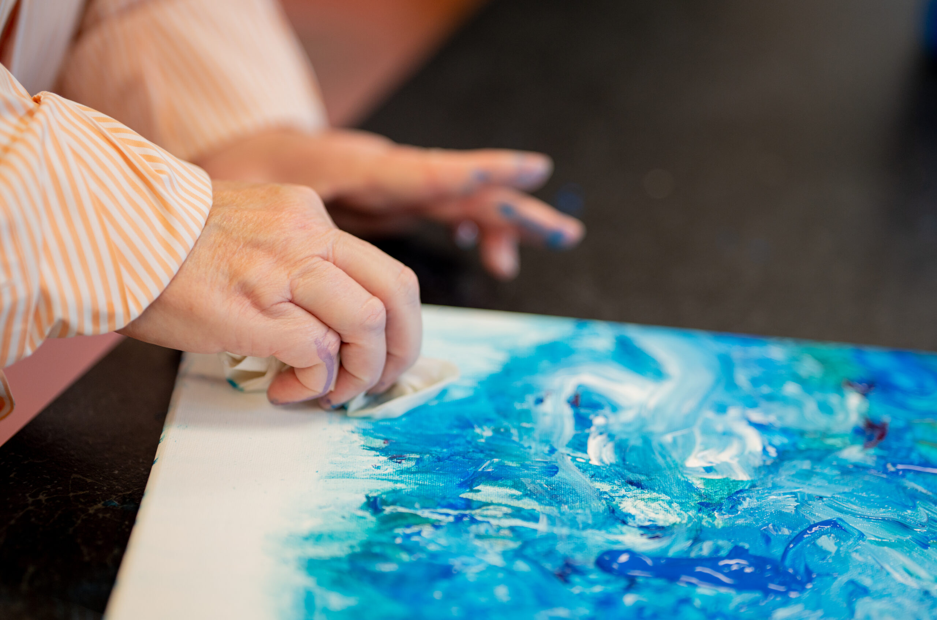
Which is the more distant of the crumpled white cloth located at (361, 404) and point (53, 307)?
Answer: the crumpled white cloth located at (361, 404)
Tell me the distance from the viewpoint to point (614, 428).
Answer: about 45.2 centimetres
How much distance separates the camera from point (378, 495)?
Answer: about 40.7 centimetres
